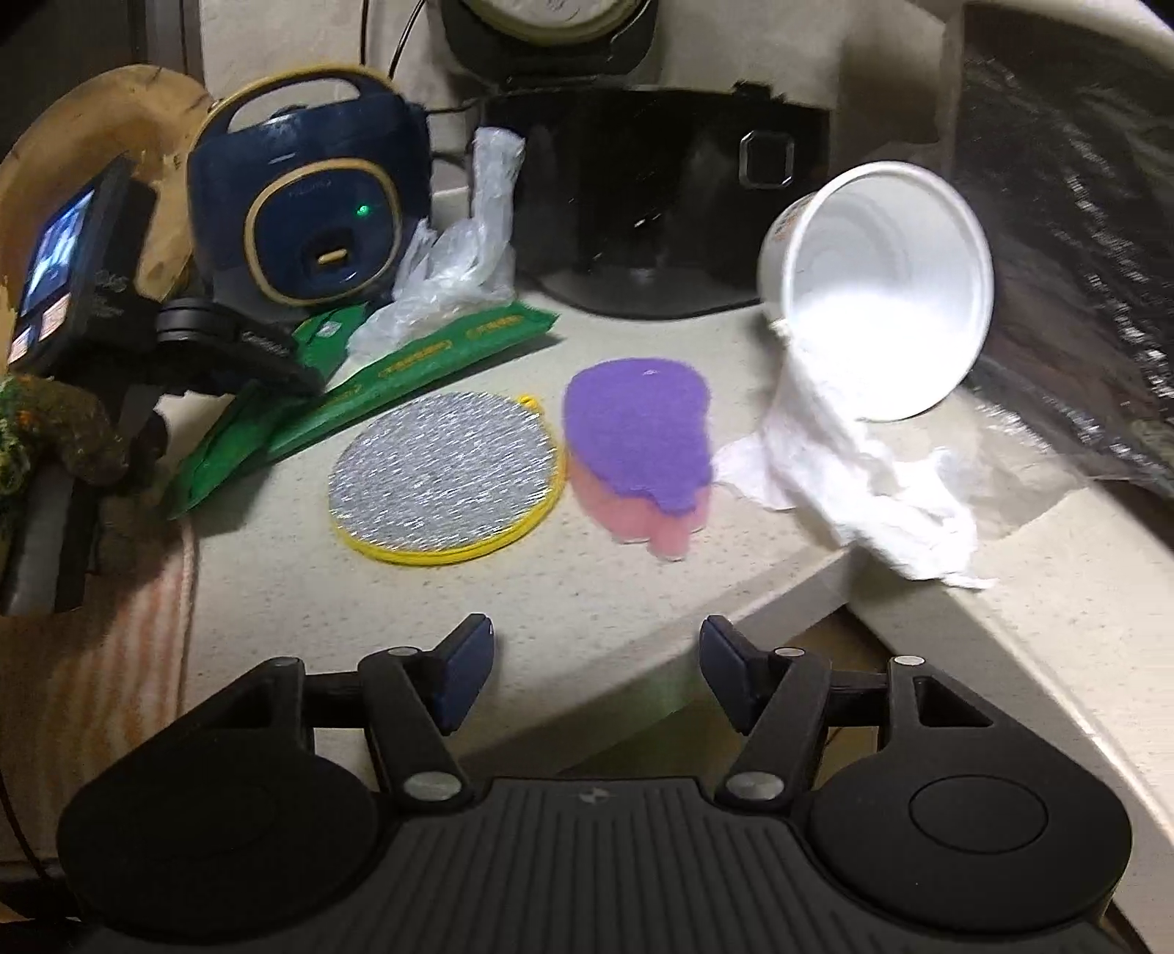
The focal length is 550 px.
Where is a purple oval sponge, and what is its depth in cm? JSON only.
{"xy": [633, 415], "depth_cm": 22.3}
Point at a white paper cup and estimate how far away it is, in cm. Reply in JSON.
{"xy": [874, 269], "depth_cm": 25.5}
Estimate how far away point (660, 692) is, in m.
0.19
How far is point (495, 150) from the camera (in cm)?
30.5
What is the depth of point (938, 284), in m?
0.25
